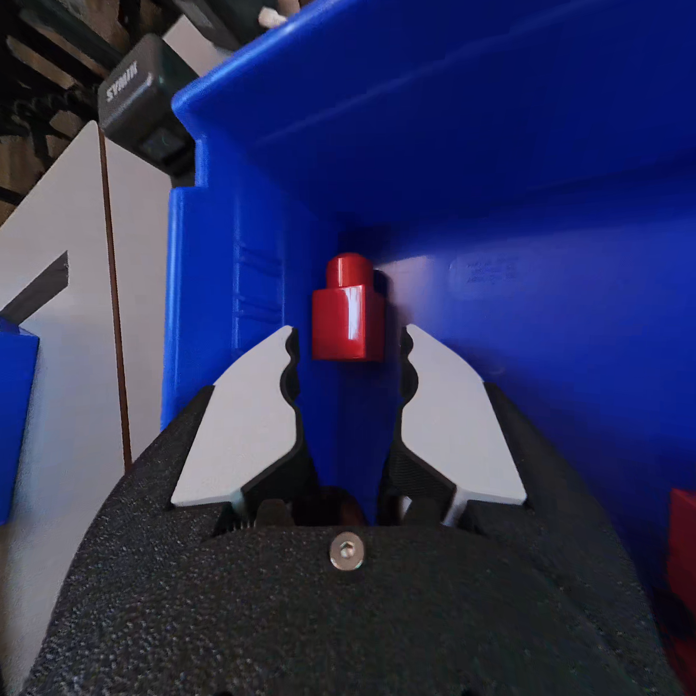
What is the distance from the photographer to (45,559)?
0.350 m

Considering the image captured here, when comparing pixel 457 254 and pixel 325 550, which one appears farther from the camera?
pixel 457 254

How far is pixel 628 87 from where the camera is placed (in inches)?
3.77

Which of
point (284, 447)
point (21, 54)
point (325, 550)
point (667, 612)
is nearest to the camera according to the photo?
point (325, 550)

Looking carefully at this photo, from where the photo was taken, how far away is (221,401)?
0.086 meters

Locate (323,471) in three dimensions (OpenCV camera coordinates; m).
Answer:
(-0.015, 0.074, 0.174)

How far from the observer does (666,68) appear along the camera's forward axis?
9.0cm

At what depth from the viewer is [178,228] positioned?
0.105 metres

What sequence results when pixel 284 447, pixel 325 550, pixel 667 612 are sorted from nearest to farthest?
1. pixel 325 550
2. pixel 284 447
3. pixel 667 612

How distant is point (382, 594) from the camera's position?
1.76 inches

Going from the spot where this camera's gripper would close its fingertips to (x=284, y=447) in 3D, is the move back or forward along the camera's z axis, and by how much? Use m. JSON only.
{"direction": "back", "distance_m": 0.072}

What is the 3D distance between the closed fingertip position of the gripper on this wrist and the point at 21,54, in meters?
3.909

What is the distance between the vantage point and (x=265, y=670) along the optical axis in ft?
0.126

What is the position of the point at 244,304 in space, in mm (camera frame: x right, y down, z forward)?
(-45, -19, 128)

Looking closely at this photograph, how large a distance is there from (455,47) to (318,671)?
0.145 metres

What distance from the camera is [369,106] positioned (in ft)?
0.346

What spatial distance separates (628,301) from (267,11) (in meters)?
0.301

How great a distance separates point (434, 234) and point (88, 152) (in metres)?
0.445

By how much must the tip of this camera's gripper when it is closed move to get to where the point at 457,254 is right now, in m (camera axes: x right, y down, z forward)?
(0.059, -0.042, 0.015)

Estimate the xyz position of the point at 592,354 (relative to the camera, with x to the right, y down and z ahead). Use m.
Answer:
(0.109, 0.003, 0.130)

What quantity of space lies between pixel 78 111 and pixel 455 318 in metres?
2.437

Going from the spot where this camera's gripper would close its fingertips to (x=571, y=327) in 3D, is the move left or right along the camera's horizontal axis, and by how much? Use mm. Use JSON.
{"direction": "right", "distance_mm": 102}

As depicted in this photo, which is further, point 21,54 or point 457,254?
point 21,54

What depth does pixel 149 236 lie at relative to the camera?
0.949 feet

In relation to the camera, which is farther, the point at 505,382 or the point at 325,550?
the point at 505,382

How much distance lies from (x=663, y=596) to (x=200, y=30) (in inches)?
18.03
